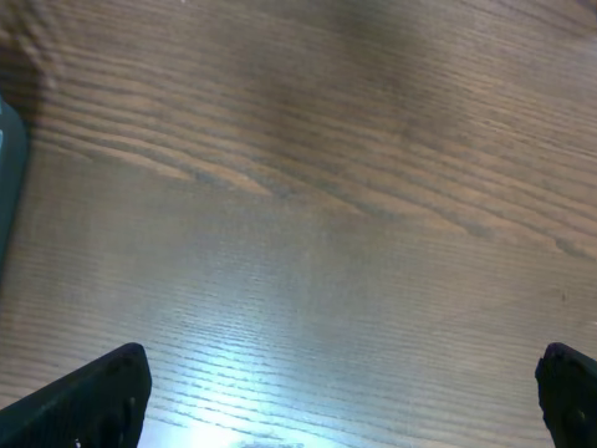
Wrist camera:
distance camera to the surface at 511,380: 0.316m
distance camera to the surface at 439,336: 0.316m
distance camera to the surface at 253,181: 0.317m
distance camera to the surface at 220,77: 0.320m
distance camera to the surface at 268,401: 0.310m
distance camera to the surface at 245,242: 0.315m
